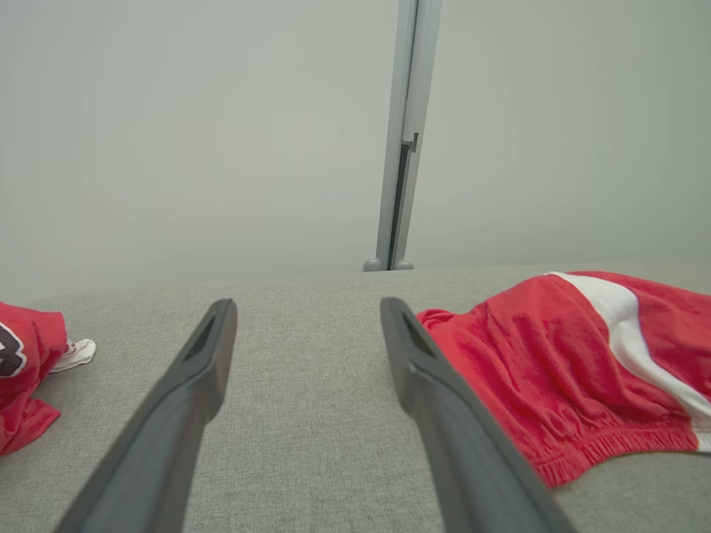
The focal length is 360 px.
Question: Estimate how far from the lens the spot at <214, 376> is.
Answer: The spot at <214, 376> is at a depth of 76 millimeters.

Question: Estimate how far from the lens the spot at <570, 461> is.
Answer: The spot at <570, 461> is at a depth of 220 millimeters.

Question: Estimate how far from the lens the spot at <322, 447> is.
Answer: The spot at <322, 447> is at a depth of 235 millimeters.

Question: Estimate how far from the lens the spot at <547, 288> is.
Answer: The spot at <547, 288> is at a depth of 284 millimeters.

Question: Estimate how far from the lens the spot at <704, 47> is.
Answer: The spot at <704, 47> is at a depth of 718 millimeters.

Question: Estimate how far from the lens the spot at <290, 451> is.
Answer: The spot at <290, 451> is at a depth of 230 millimeters.

